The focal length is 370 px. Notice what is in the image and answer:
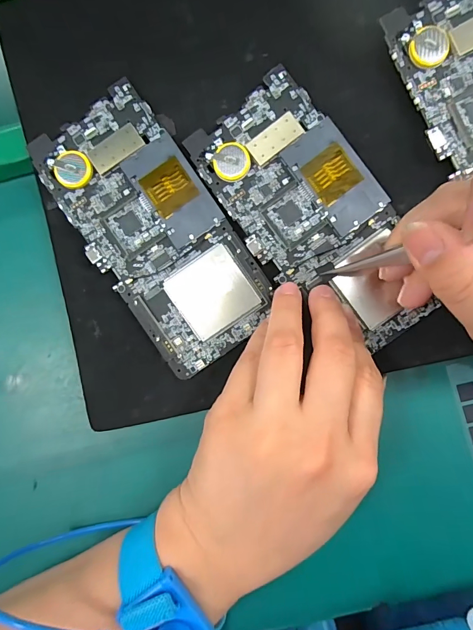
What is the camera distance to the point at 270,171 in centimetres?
20.4

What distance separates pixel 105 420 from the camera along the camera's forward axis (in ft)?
0.70

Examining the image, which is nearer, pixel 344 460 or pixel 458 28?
pixel 344 460

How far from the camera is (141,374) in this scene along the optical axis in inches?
8.30

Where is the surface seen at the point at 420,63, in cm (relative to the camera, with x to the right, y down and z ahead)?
(9.8, -13.5, 19.7)

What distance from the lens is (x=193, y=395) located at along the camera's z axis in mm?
209

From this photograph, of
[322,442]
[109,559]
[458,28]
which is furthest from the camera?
[458,28]

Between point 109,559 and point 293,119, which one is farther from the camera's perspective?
point 293,119

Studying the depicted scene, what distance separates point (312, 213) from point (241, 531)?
16.0 centimetres

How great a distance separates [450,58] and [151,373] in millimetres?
236

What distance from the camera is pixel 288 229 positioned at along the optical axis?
20.4 cm

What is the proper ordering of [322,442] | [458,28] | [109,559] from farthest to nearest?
1. [458,28]
2. [109,559]
3. [322,442]

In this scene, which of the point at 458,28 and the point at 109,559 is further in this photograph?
the point at 458,28

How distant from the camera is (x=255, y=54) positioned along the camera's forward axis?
206mm

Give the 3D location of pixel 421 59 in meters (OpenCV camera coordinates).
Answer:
(0.099, -0.137, 0.197)

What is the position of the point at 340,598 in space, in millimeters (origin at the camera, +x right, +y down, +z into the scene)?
(58, 159, 206)

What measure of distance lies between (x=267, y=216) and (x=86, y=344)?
0.13 meters

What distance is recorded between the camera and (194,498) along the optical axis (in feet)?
0.54

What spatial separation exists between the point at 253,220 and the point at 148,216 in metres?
0.06

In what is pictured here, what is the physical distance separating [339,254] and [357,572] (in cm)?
17.9

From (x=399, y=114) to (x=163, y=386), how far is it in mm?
200

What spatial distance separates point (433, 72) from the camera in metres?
0.20

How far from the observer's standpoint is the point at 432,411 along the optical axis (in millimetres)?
214
